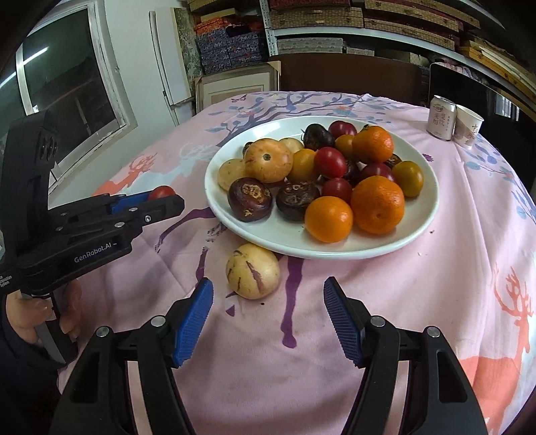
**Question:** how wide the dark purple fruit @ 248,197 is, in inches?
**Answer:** 1.5 in

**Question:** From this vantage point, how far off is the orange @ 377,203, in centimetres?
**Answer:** 13.8 cm

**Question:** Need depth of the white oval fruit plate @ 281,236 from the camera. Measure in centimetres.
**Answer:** 17.4 cm

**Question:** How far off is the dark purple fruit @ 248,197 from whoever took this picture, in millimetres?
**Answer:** 174 mm

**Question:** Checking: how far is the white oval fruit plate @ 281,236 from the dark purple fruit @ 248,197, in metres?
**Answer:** 0.044 m

